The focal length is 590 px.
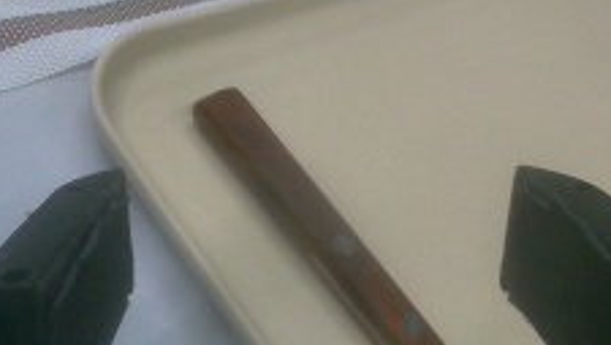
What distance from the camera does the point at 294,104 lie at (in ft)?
0.662

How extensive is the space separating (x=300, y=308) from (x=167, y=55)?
0.094 metres

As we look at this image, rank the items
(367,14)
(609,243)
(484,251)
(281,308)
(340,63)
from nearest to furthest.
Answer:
(609,243) < (281,308) < (484,251) < (340,63) < (367,14)

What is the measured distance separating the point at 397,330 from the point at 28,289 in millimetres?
108

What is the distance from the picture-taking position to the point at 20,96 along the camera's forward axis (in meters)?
0.170

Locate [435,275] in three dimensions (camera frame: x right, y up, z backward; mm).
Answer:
(38, -31, -178)

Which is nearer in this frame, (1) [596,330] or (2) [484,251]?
(1) [596,330]

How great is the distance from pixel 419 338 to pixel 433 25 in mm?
151

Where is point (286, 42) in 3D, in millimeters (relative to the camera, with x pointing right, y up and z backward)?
(-7, 48, -220)

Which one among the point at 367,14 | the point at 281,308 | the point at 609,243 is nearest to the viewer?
the point at 609,243

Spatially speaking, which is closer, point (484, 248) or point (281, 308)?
point (281, 308)

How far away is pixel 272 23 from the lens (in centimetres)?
22.2

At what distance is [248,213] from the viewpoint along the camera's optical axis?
0.552 feet

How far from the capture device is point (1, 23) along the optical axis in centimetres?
18.2

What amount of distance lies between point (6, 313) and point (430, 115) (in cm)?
18.1

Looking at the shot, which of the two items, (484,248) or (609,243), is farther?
(484,248)

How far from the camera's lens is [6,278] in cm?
6.6

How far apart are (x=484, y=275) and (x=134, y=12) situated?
0.148m

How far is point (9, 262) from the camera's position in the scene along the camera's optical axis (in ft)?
0.226

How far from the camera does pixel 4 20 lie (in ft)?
0.602

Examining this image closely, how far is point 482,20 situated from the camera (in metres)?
0.275

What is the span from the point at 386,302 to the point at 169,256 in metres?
0.058

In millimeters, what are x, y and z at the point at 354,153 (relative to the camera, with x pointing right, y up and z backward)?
(16, 6, -197)
